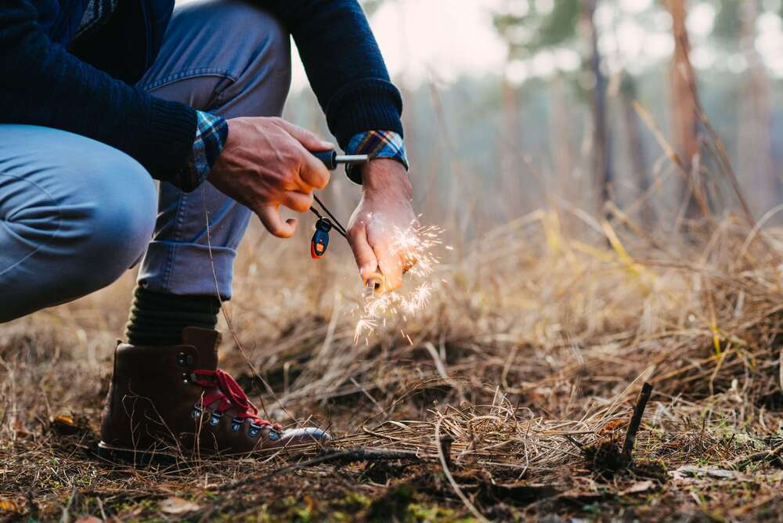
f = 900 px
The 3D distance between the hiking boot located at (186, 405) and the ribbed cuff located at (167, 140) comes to 0.375 meters.
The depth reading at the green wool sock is 1.257 meters.
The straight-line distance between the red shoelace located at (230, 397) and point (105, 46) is 0.498 meters.
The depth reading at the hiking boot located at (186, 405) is 1.222 meters.
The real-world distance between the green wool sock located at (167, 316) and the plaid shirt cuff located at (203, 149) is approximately 0.294 meters.
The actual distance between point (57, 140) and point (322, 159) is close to 0.309 meters.
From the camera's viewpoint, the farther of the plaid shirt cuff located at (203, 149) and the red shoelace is the red shoelace.
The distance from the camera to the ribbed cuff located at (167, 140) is 1.057 meters.
